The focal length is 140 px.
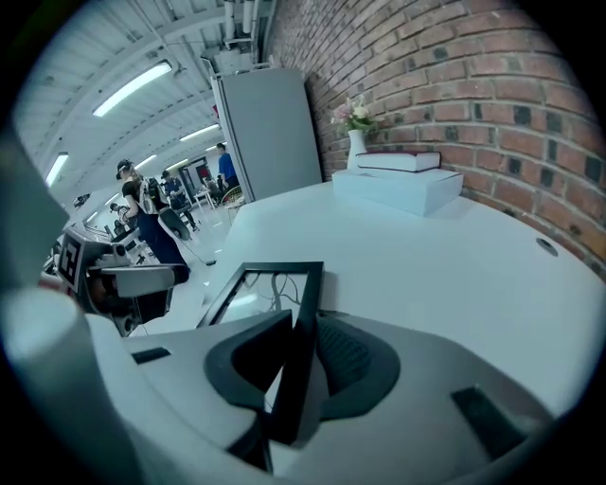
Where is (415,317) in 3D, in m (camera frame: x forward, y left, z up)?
(0.099, -0.100, -0.071)

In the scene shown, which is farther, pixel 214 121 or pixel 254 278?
pixel 214 121

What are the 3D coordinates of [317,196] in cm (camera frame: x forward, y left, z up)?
(46.7, -4.8, 14.1)

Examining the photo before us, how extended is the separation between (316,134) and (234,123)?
568mm

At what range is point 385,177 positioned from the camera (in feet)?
0.920

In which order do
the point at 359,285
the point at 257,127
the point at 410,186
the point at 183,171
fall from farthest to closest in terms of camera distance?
the point at 183,171 → the point at 257,127 → the point at 410,186 → the point at 359,285

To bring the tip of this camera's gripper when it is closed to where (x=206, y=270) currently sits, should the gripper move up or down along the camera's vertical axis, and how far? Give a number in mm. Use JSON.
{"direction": "down", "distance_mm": 379}

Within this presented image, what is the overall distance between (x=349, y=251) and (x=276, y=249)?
123 millimetres

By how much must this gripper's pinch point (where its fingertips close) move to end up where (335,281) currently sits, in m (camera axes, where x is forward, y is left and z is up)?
(0.049, -0.044, 0.004)

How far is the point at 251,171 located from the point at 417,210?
2.892ft

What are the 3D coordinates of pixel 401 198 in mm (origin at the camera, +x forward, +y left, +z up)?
(250, -197, 81)

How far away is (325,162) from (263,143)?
45.5 centimetres

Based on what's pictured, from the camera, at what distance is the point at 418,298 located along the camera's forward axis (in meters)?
0.112

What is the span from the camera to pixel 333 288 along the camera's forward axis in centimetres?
14.8

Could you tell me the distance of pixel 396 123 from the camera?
371 mm

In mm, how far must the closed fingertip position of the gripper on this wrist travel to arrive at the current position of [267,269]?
64

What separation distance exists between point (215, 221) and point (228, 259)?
3.575 meters

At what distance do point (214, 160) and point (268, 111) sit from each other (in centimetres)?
435.5

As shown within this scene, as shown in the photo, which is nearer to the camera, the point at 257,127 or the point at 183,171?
the point at 257,127

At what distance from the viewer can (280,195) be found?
596 millimetres

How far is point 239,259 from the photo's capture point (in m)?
0.238

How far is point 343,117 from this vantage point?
406mm

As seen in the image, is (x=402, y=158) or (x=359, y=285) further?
(x=402, y=158)

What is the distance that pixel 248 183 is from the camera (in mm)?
843

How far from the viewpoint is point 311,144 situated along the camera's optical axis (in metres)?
0.854

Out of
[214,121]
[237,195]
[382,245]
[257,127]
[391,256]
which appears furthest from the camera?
[214,121]

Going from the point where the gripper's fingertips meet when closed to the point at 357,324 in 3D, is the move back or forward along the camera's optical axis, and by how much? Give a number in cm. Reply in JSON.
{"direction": "back", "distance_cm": 2.9}
